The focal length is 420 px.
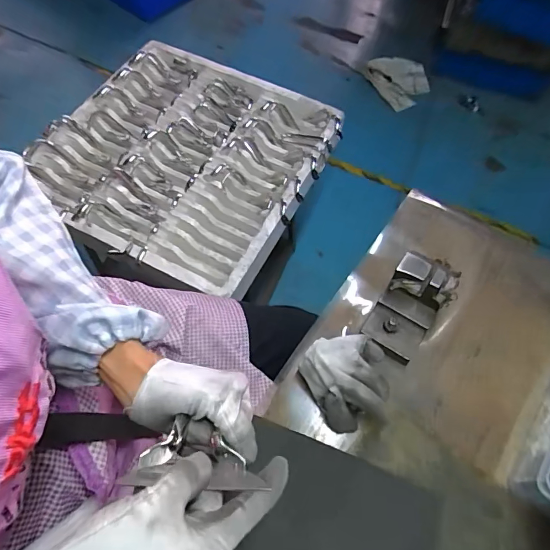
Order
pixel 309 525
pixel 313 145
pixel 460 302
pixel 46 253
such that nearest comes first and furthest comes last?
pixel 46 253
pixel 309 525
pixel 460 302
pixel 313 145

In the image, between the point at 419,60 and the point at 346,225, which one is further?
the point at 419,60

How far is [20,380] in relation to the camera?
0.244 m

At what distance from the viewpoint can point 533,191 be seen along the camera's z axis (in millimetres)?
1971

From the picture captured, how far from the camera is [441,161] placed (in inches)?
81.60

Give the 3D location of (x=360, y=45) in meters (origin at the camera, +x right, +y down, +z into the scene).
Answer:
(0.433, -1.157, 2.107)

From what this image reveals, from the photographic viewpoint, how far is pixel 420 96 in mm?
1943

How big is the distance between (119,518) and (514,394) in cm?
41.6

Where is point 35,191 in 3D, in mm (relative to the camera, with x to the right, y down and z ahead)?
(-213, -74, 372)

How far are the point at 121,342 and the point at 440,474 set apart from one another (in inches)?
13.45

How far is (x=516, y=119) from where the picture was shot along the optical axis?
186.1 centimetres

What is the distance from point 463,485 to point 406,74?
1.906 m

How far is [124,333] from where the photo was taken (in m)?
0.329

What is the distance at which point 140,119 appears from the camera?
3.249ft

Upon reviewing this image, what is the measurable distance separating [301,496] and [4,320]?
0.308 metres

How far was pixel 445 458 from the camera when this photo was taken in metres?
0.431

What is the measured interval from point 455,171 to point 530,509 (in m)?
1.933

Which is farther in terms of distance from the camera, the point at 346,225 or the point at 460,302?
the point at 346,225

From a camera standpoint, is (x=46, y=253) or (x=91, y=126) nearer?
(x=46, y=253)

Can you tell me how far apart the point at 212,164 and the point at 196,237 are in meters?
0.174

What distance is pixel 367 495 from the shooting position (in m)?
0.404

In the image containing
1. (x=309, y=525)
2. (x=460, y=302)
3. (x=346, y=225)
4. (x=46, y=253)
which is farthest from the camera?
(x=346, y=225)

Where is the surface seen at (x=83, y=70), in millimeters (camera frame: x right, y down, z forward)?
(-931, -990, 2026)
